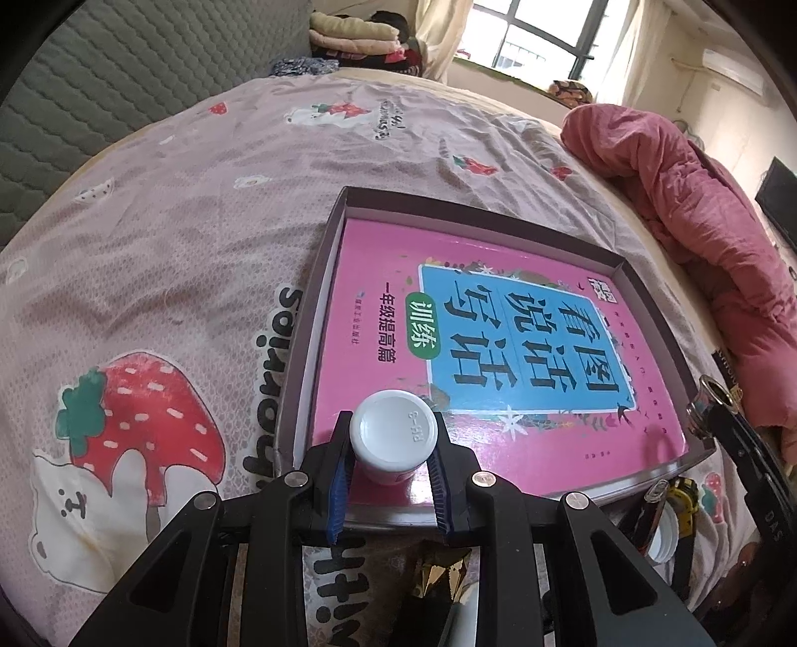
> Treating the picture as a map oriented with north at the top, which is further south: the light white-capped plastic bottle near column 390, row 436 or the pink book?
the light white-capped plastic bottle
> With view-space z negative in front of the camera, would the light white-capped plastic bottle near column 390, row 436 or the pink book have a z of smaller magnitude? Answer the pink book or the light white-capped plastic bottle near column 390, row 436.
the light white-capped plastic bottle
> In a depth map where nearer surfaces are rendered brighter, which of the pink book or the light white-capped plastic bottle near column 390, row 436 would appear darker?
the pink book
